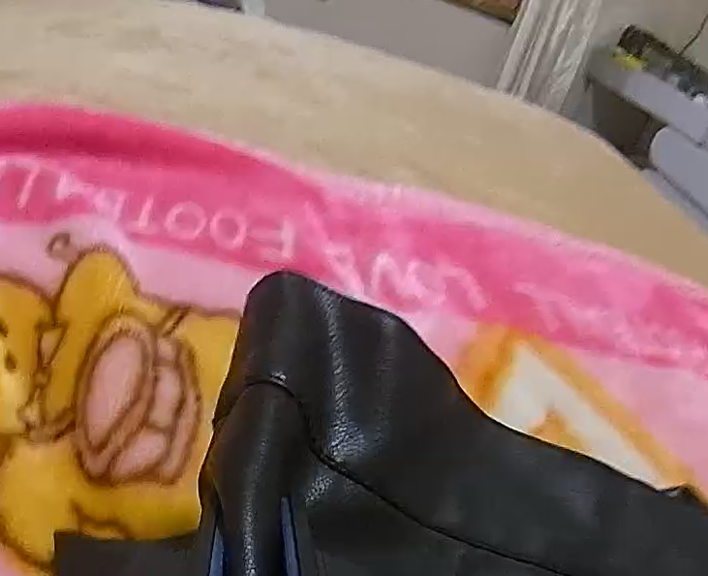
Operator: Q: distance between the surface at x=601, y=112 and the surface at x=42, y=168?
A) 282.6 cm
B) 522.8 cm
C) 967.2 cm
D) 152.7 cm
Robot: A) 282.6 cm
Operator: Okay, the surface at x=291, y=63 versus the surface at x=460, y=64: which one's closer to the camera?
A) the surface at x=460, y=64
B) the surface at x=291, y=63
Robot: B) the surface at x=291, y=63
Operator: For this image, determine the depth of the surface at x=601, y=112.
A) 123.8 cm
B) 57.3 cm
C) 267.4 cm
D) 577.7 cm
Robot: C) 267.4 cm
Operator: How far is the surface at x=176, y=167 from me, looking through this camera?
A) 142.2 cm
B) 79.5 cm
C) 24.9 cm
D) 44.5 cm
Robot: D) 44.5 cm
